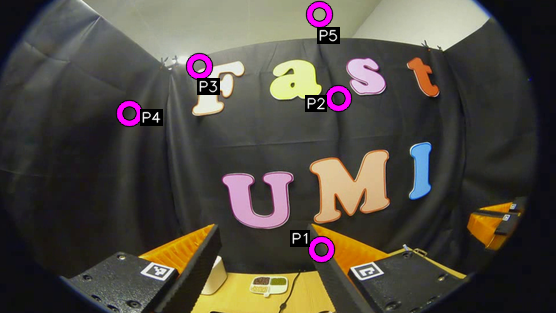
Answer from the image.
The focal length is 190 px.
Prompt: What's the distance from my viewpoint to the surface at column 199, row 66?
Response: 88.7 centimetres

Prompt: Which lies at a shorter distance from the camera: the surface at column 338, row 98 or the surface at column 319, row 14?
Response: the surface at column 338, row 98

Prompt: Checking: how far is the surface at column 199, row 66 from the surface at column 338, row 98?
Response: 80.5 centimetres

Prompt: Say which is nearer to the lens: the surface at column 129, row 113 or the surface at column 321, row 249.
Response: the surface at column 321, row 249

